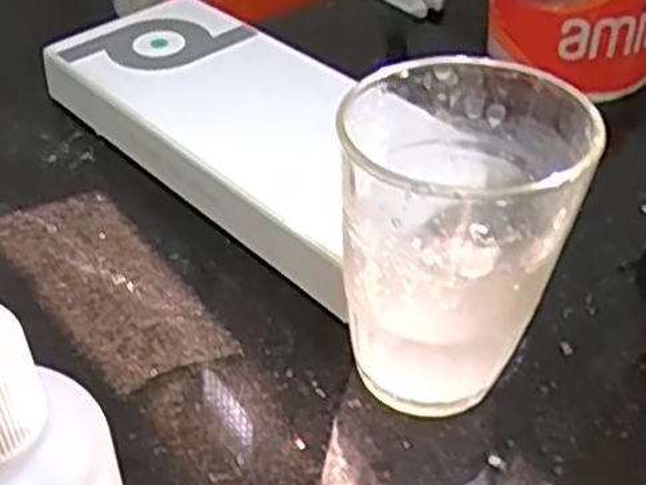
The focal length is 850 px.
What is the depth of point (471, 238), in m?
0.225
